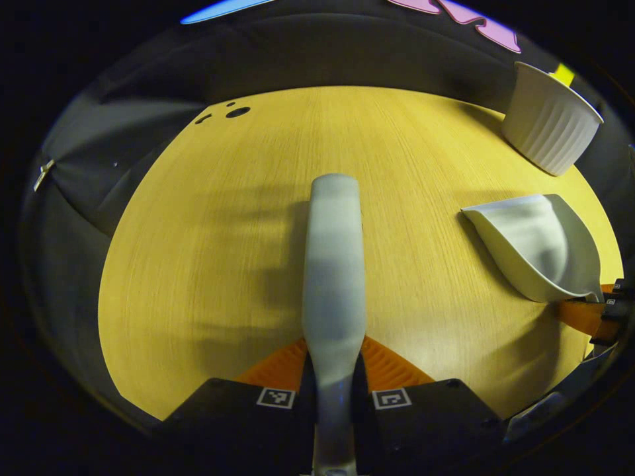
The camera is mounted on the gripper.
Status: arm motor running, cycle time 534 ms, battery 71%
[request] Work out how far the surface at (328, 263) is from the camera's viewpoint. A rough figure will do. Write numbers in words.
[reply] One hundred twenty-three millimetres.
[request] I'm trying to tell which is farther from the camera, the point at (334, 264) or the surface at (430, 106).
[reply] The surface at (430, 106).
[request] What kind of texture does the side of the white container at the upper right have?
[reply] It has ridges running down its side.
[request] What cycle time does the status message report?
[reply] 534 ms
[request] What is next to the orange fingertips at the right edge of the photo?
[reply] The pale scoop that looks like a dustpan is next to them.
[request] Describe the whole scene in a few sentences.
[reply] A gripper with orange fingers holds a long pale object upright over a light wood tabletop. To the right are a pale scoop shaped like a dustpan, which another orange-fingered gripper seems to be holding, and a ridged white container. Dark material surrounds the table, with some blue and pink shapes at the top edge.
[request] i need the depth for the surface at (190, 196)
A rough figure will do. Write numbers in words.
[reply] Two hundred twenty-two millimetres.
[request] Is the surface at (415, 277) more distant from the camera than 400 millimetres? (Y/N)
[reply] N.
